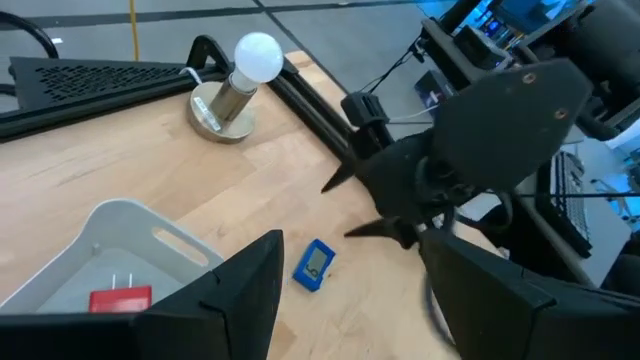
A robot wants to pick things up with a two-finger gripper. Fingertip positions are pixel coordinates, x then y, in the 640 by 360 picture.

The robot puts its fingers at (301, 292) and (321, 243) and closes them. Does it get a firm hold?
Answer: Yes

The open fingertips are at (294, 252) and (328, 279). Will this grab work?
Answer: Yes

